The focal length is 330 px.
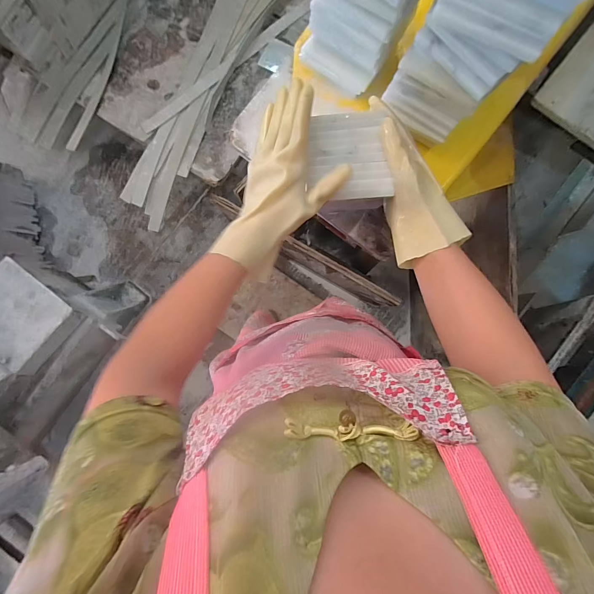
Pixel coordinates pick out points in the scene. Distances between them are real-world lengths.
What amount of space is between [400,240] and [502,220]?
0.390m

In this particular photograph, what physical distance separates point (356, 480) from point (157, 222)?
41.34 inches

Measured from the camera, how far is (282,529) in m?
0.153

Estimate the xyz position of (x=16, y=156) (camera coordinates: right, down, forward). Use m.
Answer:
(-1.125, -0.564, 1.330)

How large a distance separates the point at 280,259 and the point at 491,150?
78.0 centimetres

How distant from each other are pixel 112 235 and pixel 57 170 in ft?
1.113

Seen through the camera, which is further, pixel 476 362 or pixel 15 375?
pixel 15 375

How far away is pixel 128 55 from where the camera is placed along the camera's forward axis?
107.1 cm

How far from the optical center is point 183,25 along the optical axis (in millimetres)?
1078

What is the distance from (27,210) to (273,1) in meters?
1.162

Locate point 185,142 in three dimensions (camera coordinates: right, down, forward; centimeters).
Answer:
(-34.6, -47.9, 102.7)

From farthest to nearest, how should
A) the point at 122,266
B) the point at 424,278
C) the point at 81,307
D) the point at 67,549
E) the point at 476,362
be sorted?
the point at 122,266 → the point at 81,307 → the point at 424,278 → the point at 476,362 → the point at 67,549

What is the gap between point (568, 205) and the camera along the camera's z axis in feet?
3.391

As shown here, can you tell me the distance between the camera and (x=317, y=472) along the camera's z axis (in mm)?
178

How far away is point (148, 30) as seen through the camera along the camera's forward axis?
1077 mm

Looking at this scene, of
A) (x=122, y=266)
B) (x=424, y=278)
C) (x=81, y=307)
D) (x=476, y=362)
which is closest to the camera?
(x=476, y=362)

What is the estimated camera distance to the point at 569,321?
67.2 centimetres

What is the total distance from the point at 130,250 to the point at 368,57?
45.85 inches

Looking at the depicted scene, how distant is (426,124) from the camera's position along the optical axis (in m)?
0.435

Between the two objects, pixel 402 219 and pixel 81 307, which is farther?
pixel 81 307

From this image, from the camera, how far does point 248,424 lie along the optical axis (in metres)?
0.191

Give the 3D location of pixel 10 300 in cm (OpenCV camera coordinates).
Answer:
(-81.3, 1.0, 94.3)

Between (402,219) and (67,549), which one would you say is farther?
(402,219)
